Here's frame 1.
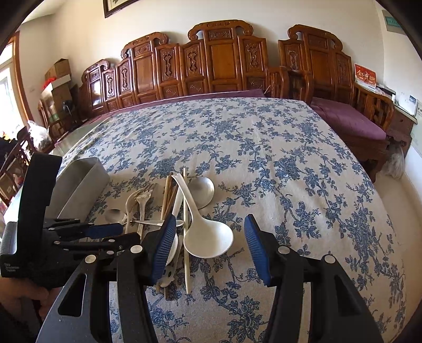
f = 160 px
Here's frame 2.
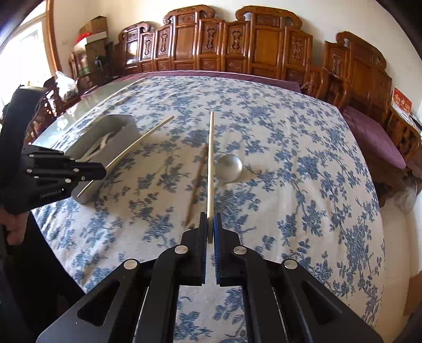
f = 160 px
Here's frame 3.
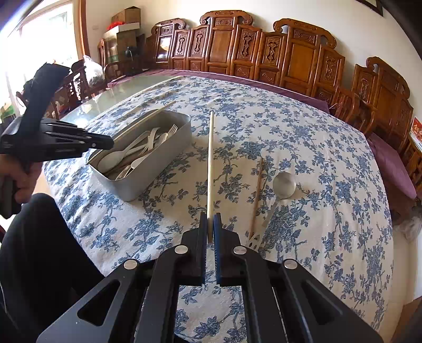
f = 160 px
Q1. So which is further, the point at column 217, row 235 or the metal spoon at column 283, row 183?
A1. metal spoon at column 283, row 183

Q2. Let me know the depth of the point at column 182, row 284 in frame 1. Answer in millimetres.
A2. 149

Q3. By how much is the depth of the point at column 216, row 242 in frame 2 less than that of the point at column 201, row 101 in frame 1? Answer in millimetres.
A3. 522

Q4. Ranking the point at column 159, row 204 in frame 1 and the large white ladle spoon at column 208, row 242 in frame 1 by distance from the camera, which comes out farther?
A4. point at column 159, row 204 in frame 1

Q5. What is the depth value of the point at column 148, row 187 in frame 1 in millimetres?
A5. 272

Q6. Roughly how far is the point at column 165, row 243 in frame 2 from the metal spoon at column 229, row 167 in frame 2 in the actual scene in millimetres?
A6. 146

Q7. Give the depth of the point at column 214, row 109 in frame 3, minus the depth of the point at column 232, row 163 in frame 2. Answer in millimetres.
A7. 205

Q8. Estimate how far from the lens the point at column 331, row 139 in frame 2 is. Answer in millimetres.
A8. 327

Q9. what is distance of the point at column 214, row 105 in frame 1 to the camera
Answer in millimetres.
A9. 564

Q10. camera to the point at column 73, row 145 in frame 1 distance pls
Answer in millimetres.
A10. 550

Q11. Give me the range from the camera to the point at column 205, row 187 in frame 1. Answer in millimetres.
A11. 237

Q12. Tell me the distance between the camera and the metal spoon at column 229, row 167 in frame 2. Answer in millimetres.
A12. 252

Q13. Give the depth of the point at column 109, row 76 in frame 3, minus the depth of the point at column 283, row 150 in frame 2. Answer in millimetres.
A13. 982

